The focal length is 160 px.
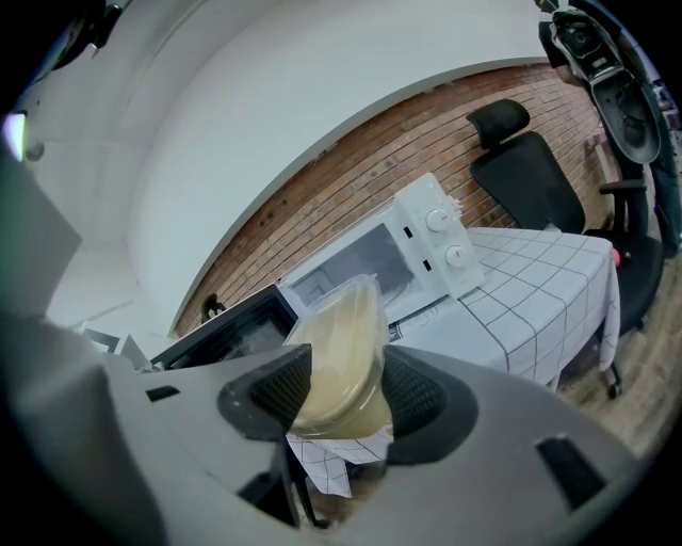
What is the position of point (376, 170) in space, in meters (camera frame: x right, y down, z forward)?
(0.154, -0.467, 0.677)

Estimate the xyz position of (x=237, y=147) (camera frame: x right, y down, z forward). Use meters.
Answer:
(-0.544, -0.622, 0.613)

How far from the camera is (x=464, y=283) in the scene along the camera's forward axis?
0.273m

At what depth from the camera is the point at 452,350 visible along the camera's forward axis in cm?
21.0

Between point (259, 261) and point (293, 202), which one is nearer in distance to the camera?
point (293, 202)

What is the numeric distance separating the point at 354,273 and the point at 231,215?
70.5 centimetres

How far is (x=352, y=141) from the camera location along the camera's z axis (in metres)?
0.660

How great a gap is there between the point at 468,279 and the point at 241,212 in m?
0.939

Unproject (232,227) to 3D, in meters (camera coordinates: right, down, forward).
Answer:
(-0.620, -0.235, 0.780)

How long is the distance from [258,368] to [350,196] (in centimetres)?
78.1

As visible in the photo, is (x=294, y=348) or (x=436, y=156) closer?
(x=294, y=348)

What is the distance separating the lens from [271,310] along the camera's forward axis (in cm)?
34.4

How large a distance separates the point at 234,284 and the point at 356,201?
100.1 cm

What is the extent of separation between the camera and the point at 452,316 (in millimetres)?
273

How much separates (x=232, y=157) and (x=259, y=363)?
99.0 centimetres

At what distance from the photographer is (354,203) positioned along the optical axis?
0.738 m

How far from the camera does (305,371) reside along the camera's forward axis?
0.100 metres

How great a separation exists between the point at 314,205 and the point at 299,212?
92 mm

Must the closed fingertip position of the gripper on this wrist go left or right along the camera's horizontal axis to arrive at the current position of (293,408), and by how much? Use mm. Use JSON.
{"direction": "left", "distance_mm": 27}

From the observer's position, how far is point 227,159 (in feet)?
2.086

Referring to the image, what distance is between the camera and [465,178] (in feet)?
1.947

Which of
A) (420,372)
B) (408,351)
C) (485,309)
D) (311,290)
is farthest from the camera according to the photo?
(311,290)

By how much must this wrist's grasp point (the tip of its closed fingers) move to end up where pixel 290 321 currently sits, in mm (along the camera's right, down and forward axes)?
(-122, 72, 261)

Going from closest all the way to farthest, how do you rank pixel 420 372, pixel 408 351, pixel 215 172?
1. pixel 420 372
2. pixel 408 351
3. pixel 215 172

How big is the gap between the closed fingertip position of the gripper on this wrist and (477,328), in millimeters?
250

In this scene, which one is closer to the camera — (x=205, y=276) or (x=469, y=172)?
(x=469, y=172)

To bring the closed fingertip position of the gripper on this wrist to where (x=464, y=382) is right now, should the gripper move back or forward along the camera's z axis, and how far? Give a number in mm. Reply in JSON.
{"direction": "back", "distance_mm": 55}
